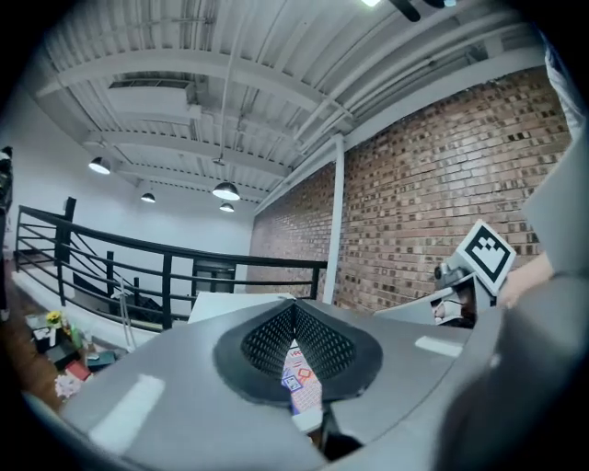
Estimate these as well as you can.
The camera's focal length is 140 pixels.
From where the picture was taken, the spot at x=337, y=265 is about 4.8 ft away.
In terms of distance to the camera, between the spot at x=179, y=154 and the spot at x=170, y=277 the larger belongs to the spot at x=179, y=154.
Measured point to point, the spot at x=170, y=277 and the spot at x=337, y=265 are 5.2 ft apart.
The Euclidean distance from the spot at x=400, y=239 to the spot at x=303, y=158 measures 8.3 ft.
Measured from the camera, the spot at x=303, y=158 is 9.0 ft away.
